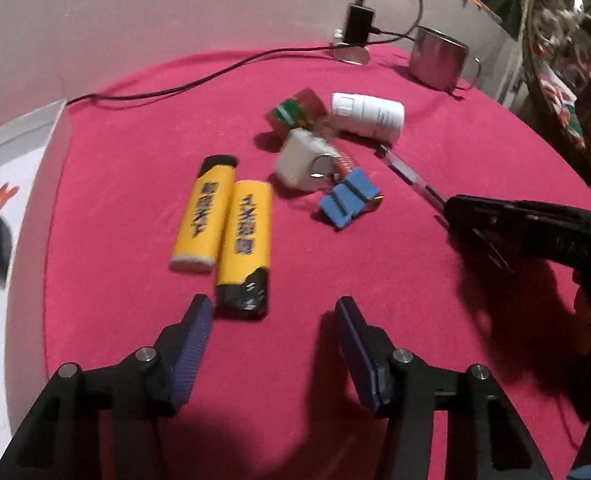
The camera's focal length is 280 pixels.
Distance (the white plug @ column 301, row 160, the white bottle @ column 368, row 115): 8.3 cm
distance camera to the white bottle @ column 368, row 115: 19.3 cm
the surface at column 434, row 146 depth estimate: 23.5 cm
